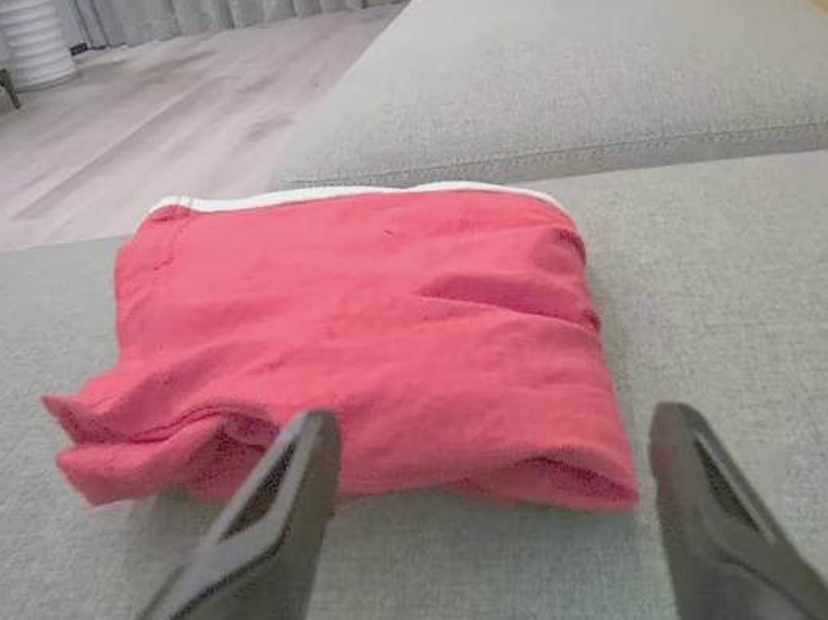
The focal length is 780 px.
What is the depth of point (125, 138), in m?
2.19
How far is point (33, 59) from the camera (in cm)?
297.8
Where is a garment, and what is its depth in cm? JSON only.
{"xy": [374, 303], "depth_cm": 20.9}
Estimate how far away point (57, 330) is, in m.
0.34
